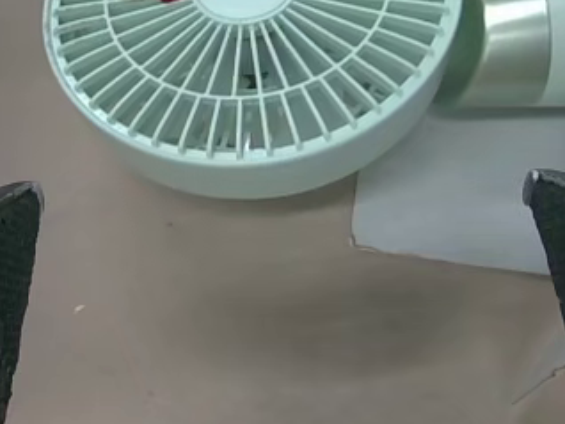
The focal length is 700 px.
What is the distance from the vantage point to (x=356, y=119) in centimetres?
19.4

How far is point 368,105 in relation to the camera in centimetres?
19.7

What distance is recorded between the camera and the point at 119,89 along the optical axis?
0.208 m

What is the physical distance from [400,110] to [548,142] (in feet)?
0.283

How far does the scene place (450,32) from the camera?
0.201m

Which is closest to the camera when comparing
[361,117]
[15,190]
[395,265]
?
[15,190]

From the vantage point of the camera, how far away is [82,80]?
0.207 meters

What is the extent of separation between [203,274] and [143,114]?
2.45 inches

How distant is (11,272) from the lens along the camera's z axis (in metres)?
0.084

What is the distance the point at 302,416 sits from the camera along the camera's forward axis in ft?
0.706

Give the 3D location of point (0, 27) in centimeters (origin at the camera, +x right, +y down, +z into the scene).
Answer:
(-12.3, -8.1, 29.0)

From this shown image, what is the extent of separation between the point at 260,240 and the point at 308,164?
5.4 cm

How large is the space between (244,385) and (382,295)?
53mm

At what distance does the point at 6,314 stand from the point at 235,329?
14.8cm

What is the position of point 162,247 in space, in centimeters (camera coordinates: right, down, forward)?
(-4.2, 1.2, 24.1)

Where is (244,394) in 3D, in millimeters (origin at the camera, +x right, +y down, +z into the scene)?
(-12, 55, 218)

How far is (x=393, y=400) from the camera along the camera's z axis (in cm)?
21.8

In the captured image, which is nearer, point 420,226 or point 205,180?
point 205,180

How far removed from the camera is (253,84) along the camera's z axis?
20.9cm

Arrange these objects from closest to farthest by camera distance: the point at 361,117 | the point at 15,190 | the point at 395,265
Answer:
1. the point at 15,190
2. the point at 361,117
3. the point at 395,265

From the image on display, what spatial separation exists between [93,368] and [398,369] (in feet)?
0.309

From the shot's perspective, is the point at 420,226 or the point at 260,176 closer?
the point at 260,176
